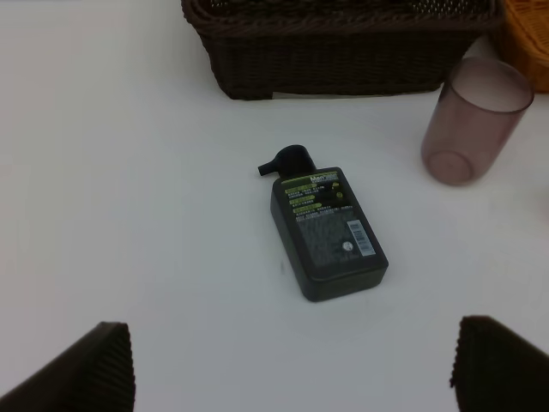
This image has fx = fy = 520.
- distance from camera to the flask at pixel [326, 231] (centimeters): 40
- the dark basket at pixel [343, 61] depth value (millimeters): 496
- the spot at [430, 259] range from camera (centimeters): 43
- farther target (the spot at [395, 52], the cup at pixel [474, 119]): spot at [395, 52]
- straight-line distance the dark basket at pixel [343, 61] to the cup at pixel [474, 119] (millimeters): 144
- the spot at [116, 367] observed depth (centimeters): 11
